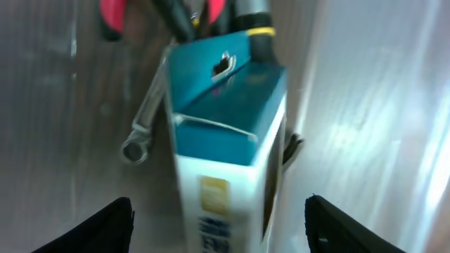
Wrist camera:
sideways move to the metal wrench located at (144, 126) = 5.9 cm to the left
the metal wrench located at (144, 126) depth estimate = 16.4 cm
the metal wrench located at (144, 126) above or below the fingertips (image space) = above
